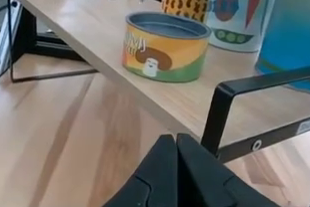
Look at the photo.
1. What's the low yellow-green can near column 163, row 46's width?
Around 5.9 cm.
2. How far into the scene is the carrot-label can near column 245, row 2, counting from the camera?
Around 30.0 cm.
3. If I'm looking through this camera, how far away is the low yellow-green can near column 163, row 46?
Around 22.0 cm.
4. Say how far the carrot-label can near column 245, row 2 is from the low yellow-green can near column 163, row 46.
Around 12.5 cm.
